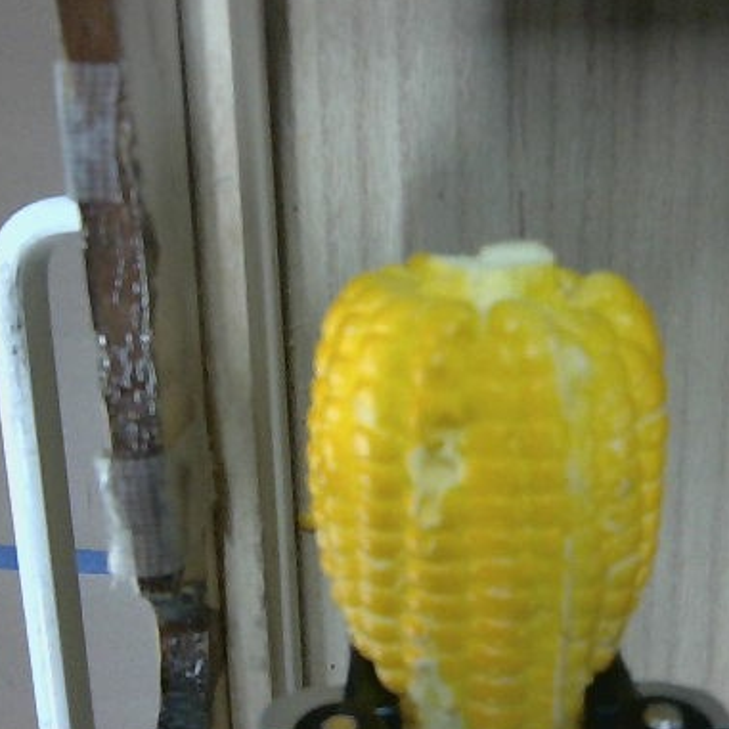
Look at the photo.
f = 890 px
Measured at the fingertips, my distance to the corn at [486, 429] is 69 mm.
